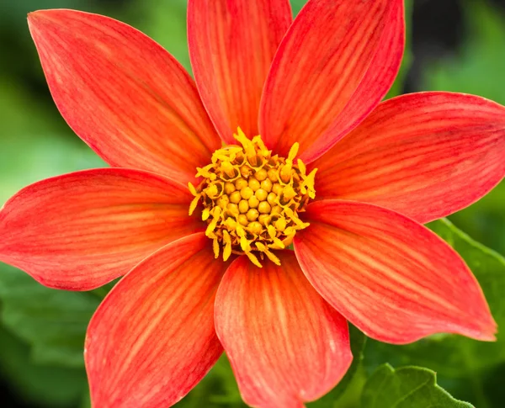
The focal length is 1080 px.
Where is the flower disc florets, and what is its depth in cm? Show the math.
Pixel: (252, 199)
Edge pixels: (242, 253), (259, 137)
Size in the image = √((259 − 242)² + (253 − 137)²) = 117 px
True size ≈ 1.9 cm
Depth = focal length × true size / size in the image = 1080 × 1.9 / 117 = 17.5 cm
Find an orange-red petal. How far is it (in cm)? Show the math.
Pixel: (390, 274)
Edge pixels: (305, 229), (494, 331)
Size in the image = √((494 − 305)² + (331 − 229)²) = 215 px
True size ≈ 3.2 cm
Depth = focal length × true size / size in the image = 1080 × 3.2 / 215 = 16.1 cm
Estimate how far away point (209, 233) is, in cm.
16.7
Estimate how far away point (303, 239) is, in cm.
17.0
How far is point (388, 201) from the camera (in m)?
0.17
